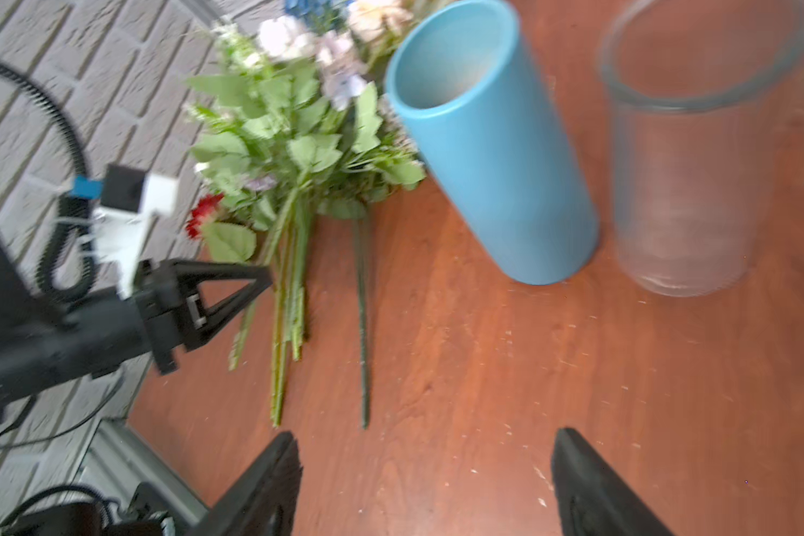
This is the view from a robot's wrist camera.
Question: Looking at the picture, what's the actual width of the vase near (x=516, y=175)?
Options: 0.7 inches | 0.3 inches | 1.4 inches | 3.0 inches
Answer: 3.0 inches

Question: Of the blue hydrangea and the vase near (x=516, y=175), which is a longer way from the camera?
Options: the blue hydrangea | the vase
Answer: the blue hydrangea

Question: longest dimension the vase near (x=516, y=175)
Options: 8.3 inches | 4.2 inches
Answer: 8.3 inches

